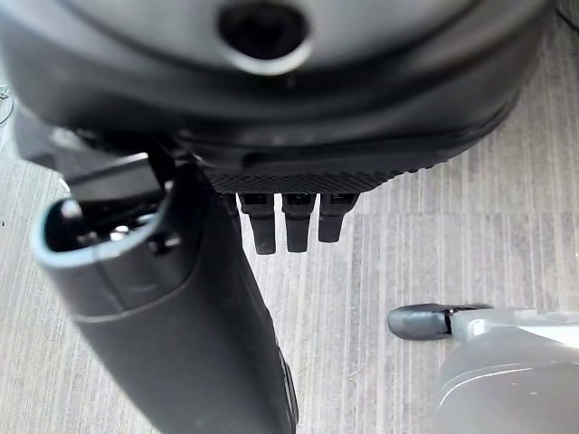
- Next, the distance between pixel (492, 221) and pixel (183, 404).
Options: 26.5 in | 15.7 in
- 26.5 in
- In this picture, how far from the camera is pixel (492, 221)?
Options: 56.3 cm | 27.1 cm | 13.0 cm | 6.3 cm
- 56.3 cm
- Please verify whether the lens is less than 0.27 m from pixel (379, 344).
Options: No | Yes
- No
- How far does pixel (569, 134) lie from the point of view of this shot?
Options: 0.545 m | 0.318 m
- 0.545 m
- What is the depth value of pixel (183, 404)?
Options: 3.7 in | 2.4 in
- 2.4 in
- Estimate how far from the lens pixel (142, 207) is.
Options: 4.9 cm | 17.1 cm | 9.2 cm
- 4.9 cm
